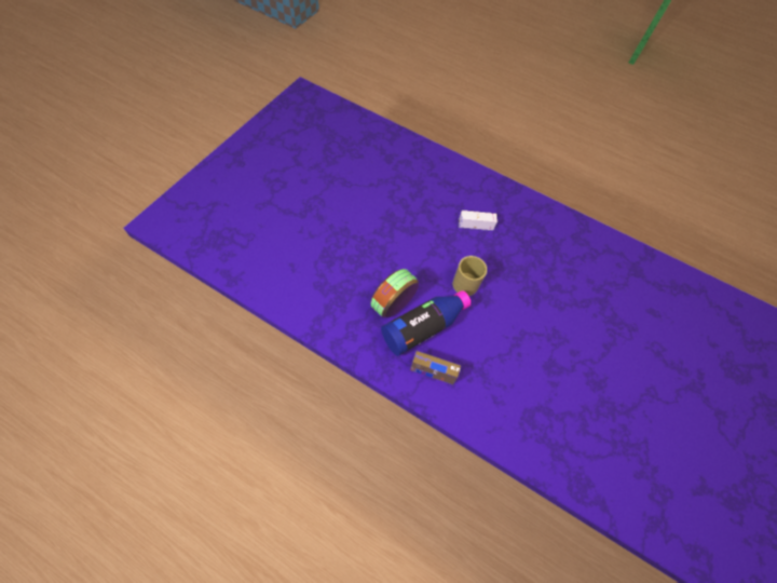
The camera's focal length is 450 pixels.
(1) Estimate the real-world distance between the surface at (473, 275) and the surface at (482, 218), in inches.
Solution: 5 inches
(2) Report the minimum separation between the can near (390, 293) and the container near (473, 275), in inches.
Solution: 3 inches
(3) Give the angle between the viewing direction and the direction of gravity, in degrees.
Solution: 29°
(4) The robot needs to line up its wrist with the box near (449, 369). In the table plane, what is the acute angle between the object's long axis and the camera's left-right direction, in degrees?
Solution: 18°
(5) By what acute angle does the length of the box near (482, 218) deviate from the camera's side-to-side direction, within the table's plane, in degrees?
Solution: 3°
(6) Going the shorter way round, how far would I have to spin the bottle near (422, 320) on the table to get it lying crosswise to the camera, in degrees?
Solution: 32°
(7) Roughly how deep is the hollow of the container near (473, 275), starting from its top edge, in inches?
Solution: 2 inches
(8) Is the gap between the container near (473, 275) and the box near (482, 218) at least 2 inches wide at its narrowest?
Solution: yep
